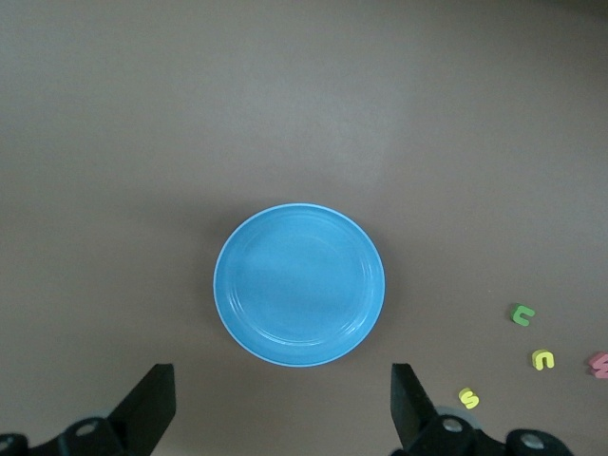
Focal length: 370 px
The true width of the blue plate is 20 centimeters.
